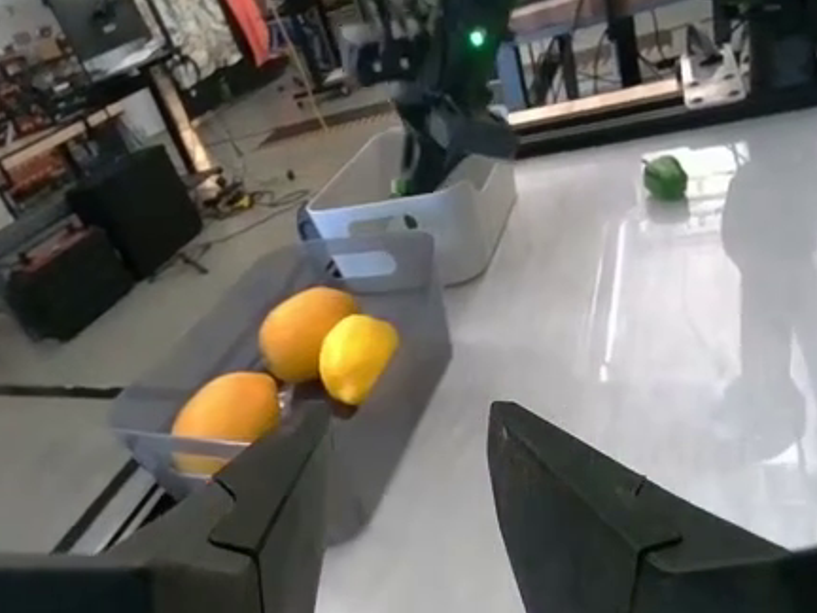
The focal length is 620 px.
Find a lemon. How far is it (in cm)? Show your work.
Pixel: (358, 356)
Edge pixels: (334, 397), (374, 317)
Size in the image = √((374 - 334)² + (397 - 317)²) = 89 px
Physical size ≈ 5.5 cm
Distance from the camera = focal length × physical size / size in the image = 620 × 5.5 / 89 = 38.3 cm
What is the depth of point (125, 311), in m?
3.105
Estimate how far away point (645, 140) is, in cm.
58.8
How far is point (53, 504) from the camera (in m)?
1.925
